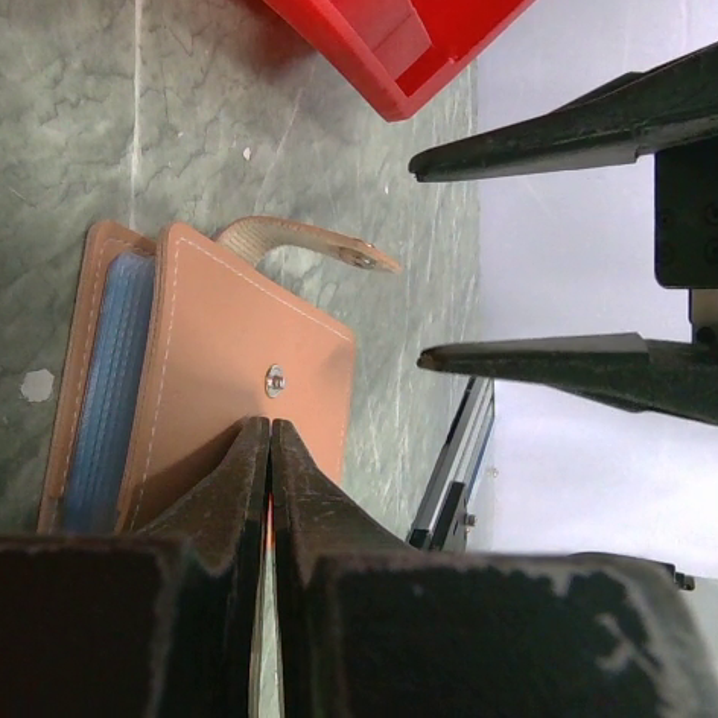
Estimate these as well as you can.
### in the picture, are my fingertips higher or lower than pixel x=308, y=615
In the picture, the fingertips appear higher than pixel x=308, y=615.

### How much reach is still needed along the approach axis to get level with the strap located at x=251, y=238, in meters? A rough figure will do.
Looks like 0.05 meters.

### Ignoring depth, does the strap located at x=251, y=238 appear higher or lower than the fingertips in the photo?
In the photo, the strap located at x=251, y=238 appears higher than the fingertips.

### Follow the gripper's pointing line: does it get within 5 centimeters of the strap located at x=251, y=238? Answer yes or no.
Yes.

